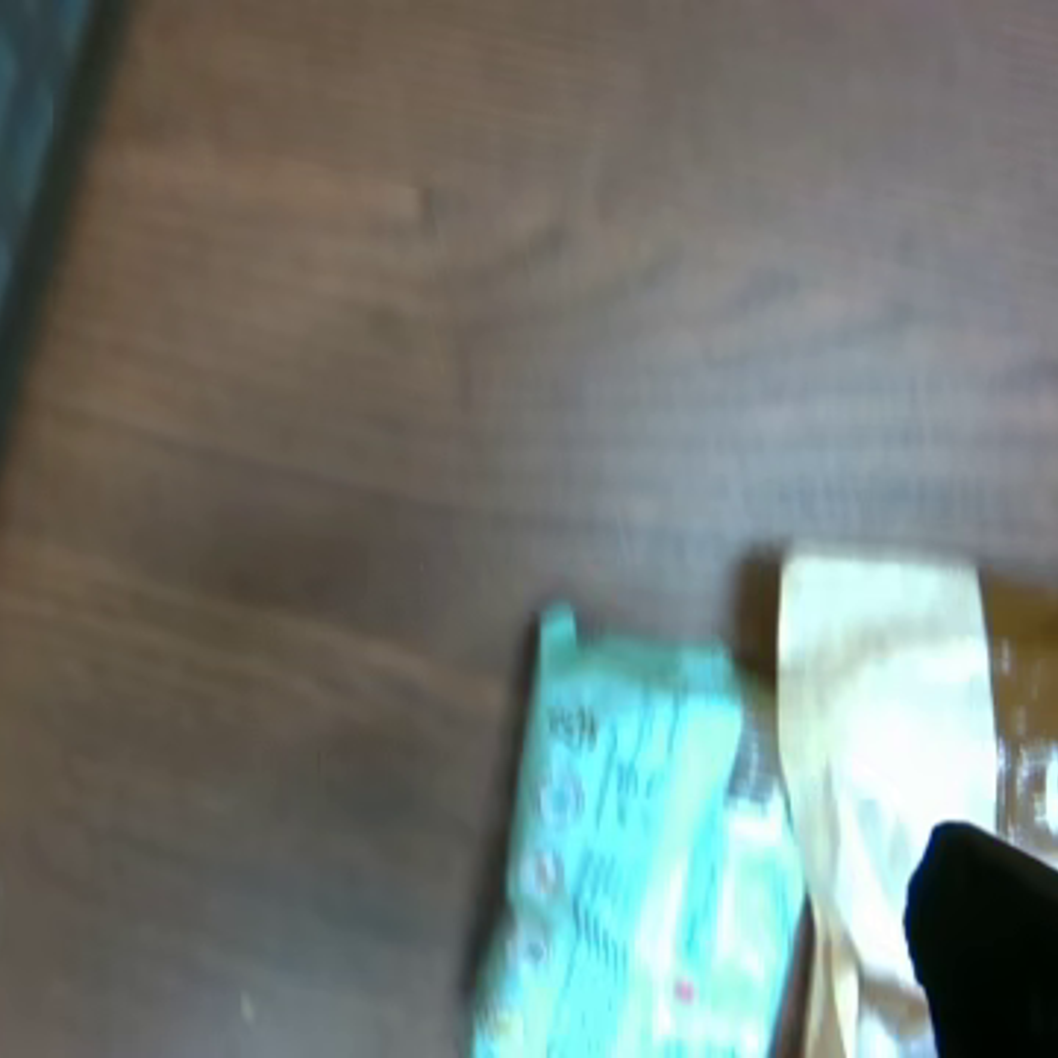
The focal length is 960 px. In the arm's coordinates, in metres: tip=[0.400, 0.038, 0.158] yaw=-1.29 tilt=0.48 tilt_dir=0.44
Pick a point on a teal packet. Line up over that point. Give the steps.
Teal packet: at (636, 968)
Going straight down, the gripper lands at: (479, 665)
Gap right in the image ≈ 0.039 m
Gap up in the image ≈ -0.070 m
Image right, in the arm's axes = (cos(yaw), sin(yaw)) = (cos(-1.29), sin(-1.29)) = (0.277, -0.961)
Image up, in the arm's axes = (-sin(yaw), cos(yaw)) = (0.961, 0.277)
Move = gap right × image right + gap up × image up = 0.039 × (0.277, -0.961) + (-0.070) × (0.961, 0.277) = (-0.056, -0.057) m
New position = tip + move = (0.400, 0.038) + (-0.056, -0.057) = (0.344, -0.019) m
Distance to move = √((-0.056)² + (-0.057)²) = 0.080 m
Already lined up (within 0.02 m)? 0.080 ≥ 0.02, so no
